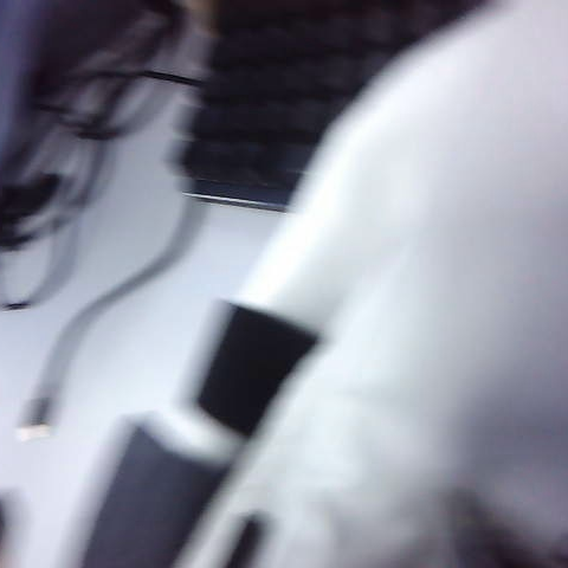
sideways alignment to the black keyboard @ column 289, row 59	1.2 centimetres right
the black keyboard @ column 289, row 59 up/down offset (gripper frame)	3.7 centimetres up
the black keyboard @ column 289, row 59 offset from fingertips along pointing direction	21.5 centimetres
